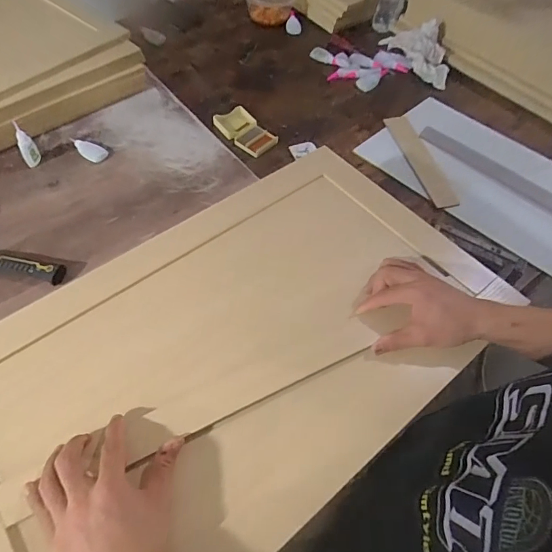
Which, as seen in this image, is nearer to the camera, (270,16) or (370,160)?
(370,160)

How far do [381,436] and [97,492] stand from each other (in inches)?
10.89

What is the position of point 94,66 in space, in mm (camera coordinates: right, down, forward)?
(-419, -485, 974)

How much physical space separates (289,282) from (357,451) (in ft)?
0.734

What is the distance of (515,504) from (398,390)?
0.791ft

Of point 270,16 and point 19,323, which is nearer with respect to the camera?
point 19,323

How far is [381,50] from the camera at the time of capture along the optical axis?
108.5 cm

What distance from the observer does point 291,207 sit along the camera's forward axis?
2.066 feet

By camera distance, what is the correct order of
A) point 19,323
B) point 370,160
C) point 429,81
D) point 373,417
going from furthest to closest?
point 429,81
point 370,160
point 19,323
point 373,417

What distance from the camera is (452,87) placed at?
3.387ft

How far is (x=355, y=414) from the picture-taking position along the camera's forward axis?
45.9cm

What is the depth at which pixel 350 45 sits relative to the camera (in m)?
1.161

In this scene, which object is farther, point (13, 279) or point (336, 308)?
point (13, 279)

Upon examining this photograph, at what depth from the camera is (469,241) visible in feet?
2.485

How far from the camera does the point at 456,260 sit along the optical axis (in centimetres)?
55.8

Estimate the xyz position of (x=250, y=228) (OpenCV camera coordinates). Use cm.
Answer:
(-3.6, -6.8, 60.3)

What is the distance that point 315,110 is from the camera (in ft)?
3.541

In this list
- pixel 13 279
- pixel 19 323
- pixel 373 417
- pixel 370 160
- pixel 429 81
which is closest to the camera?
pixel 373 417

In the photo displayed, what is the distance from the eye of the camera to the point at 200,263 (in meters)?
0.563

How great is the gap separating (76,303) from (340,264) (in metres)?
0.345

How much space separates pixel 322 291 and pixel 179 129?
0.601m

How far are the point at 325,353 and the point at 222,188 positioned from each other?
0.490 meters

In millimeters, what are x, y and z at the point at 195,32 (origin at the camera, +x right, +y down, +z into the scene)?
(-227, -689, 1193)
